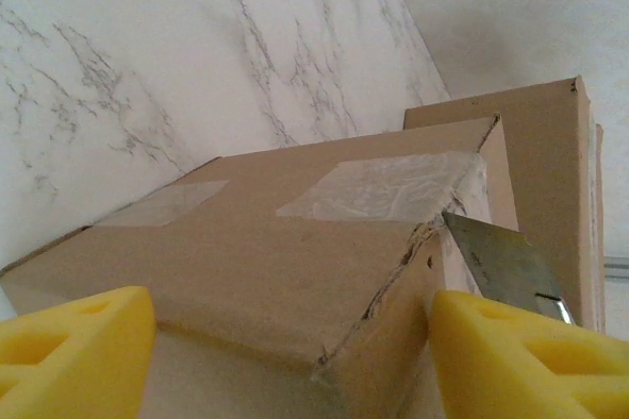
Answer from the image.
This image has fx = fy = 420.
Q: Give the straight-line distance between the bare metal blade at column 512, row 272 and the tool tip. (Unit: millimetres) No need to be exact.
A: 52
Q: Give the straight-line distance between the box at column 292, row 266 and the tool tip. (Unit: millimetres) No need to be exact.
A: 10
